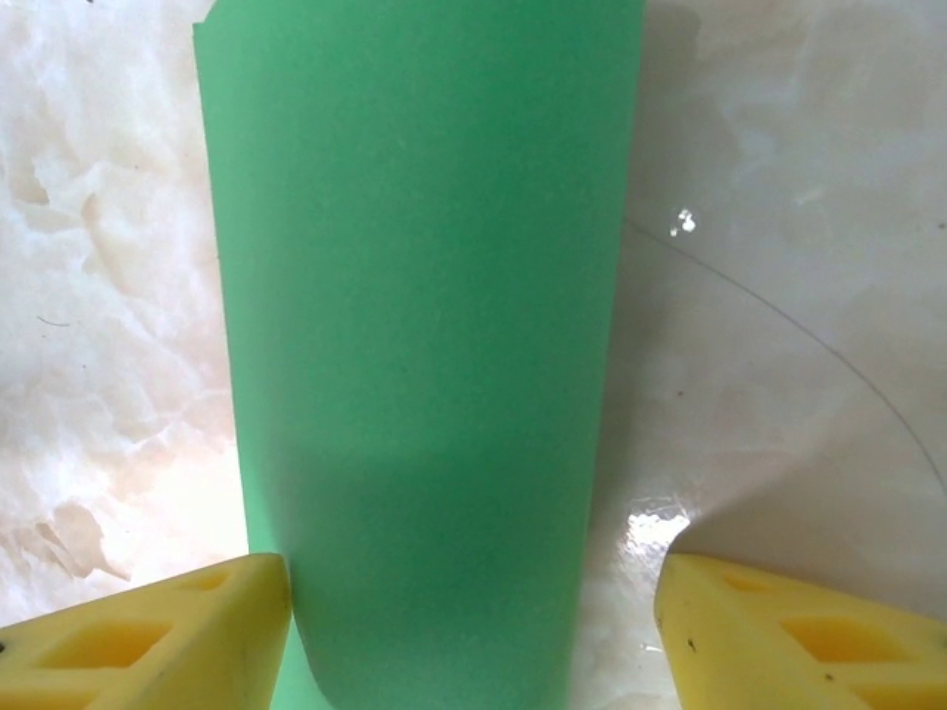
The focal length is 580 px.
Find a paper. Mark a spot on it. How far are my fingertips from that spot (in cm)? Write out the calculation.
Where the fingertips would meet: at (477, 581), depth ≈ 9.3 cm
Paper: at (422, 340), depth ≈ 7.0 cm
Ahead = object depth - fingertip depth = 7.0 - 9.3 = -2.3 cm
Right of the fingertips ≈ -0.7 cm
Down from the fingertips ≈ -3.8 cm
Straight-line distance = √(ahead² + right² + down²) = √((-2.3)² + (-0.7)² + (-3.8)²) = 4.5 cm
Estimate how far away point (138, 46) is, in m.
0.108
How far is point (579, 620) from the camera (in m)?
0.103
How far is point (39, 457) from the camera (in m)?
0.174
